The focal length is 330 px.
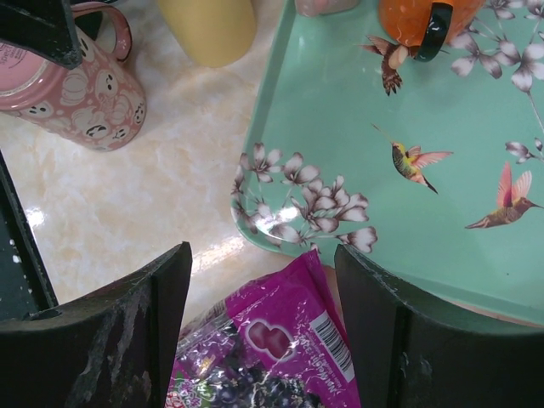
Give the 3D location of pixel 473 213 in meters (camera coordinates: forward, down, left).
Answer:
(0.290, 0.006, -0.178)

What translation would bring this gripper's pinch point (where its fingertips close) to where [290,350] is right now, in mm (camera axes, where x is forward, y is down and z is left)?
(91, 84, -17)

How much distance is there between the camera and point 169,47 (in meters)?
0.342

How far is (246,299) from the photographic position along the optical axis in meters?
0.245

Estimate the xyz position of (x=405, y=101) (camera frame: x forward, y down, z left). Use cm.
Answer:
(30.6, -9.7, -12.4)

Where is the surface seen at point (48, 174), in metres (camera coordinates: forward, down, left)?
(0.345, -0.034, 0.233)

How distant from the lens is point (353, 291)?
4.69 inches

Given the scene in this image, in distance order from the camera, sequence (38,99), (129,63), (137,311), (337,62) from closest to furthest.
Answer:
(137,311), (38,99), (337,62), (129,63)

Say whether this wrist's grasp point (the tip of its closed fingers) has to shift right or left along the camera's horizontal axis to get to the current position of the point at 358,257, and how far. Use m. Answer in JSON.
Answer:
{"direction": "right", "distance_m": 0.036}

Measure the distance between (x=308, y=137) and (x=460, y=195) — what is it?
14.5 cm

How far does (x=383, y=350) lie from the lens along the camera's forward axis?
0.088 meters

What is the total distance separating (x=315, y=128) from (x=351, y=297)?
0.221m

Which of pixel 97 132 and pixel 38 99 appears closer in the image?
pixel 38 99

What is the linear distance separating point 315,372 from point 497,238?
0.642 ft

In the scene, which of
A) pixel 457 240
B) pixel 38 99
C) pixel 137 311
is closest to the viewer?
pixel 137 311

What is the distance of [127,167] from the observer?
1.101 feet

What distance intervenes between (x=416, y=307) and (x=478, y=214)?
10.04 inches

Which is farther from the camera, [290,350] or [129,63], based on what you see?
[129,63]

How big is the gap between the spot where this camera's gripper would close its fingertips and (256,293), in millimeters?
105

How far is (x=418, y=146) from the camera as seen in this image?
0.988ft

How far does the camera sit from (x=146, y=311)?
0.092 m

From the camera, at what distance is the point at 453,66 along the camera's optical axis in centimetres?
30.4

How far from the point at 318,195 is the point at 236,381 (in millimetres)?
167

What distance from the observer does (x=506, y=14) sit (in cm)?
30.3

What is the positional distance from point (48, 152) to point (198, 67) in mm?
181

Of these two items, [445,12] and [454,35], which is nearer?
[445,12]

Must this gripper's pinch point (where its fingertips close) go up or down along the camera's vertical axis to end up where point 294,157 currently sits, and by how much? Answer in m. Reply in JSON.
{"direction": "up", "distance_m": 0.066}
